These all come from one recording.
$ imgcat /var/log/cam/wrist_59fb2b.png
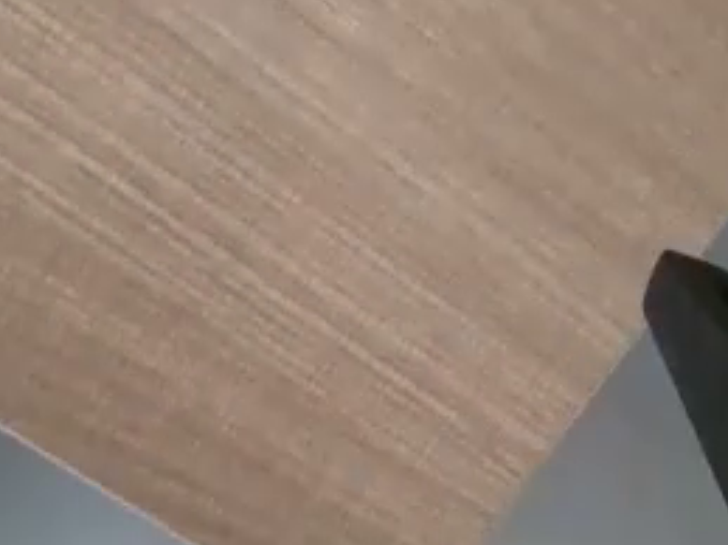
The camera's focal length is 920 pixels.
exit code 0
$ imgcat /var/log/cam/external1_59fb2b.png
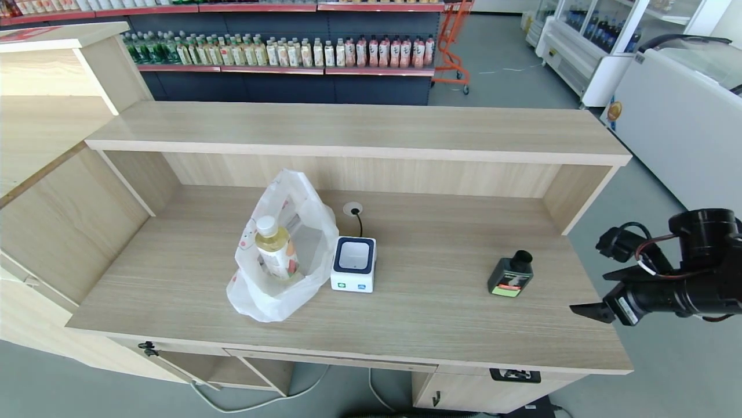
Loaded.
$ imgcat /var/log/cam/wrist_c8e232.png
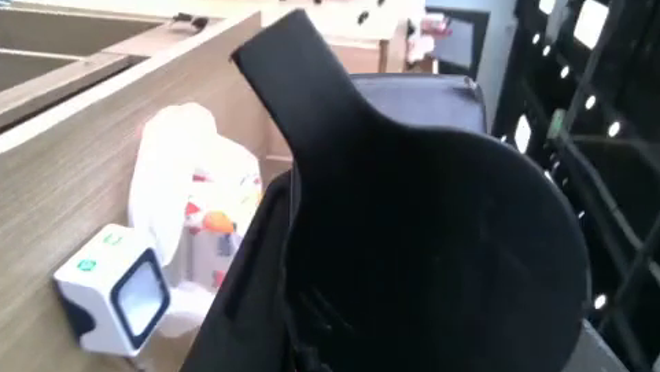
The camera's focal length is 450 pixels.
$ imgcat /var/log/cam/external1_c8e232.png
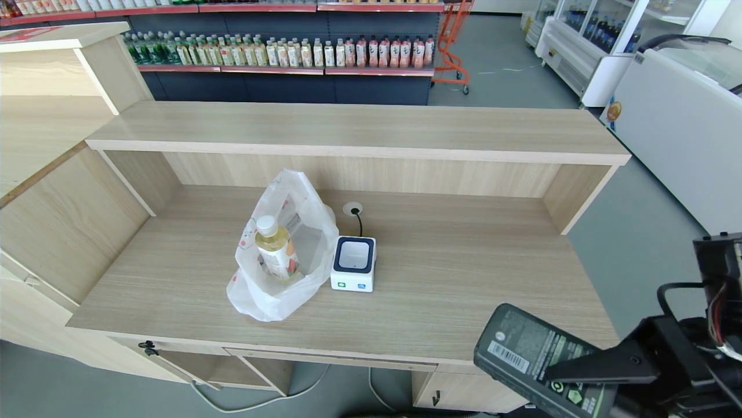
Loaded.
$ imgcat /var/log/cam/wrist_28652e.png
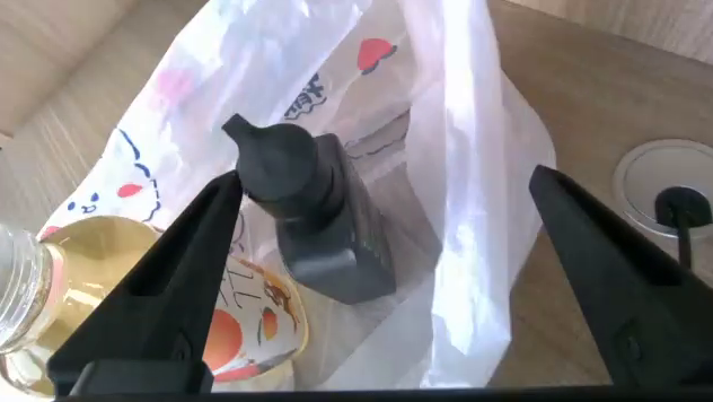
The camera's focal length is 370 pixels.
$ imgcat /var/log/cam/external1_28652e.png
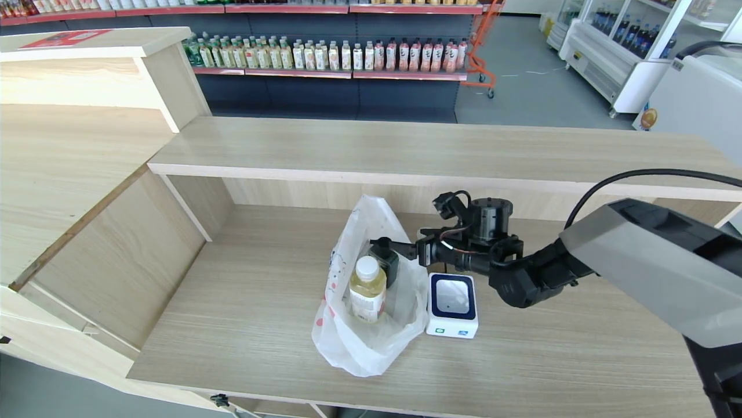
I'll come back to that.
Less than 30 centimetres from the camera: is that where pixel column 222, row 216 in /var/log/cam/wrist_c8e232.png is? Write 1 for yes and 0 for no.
0
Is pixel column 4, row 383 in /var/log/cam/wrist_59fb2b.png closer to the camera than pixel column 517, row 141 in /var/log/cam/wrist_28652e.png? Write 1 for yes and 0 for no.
0
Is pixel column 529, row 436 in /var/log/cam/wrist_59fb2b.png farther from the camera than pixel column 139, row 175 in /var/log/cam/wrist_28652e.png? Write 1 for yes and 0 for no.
1
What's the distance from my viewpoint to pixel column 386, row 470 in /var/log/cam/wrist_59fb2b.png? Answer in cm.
about 28.0 centimetres
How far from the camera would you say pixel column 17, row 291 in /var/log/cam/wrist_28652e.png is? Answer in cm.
about 10.4 centimetres
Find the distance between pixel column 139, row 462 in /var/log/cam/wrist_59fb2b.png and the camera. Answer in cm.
about 25.9 centimetres
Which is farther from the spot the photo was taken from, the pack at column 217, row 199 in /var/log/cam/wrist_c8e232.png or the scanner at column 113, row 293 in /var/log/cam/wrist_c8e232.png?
the pack
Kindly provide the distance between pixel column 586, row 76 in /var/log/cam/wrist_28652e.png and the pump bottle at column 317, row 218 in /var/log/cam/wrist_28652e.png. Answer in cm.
about 21.3 centimetres
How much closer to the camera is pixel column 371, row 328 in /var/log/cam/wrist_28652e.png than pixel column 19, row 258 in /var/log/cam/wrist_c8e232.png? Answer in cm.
17.3 centimetres
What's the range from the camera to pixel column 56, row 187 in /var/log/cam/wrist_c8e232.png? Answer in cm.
about 41.9 centimetres
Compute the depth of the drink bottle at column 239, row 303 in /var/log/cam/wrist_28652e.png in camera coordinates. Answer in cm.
about 17.3 centimetres
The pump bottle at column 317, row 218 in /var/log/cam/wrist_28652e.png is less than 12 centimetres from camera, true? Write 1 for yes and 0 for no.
0
